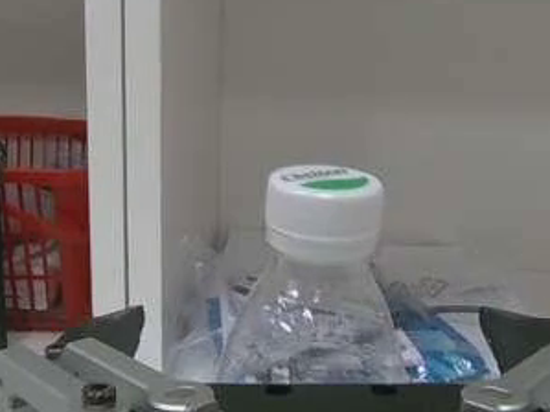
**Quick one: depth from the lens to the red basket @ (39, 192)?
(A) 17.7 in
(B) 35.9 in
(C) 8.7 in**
A

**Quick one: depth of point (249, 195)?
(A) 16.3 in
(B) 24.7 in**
B

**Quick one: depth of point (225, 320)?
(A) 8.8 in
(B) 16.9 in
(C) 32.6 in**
B

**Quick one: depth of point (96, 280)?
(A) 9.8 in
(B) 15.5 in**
B

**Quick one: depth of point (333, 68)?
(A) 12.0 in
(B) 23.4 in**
B

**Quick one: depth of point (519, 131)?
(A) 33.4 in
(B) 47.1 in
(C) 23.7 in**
C

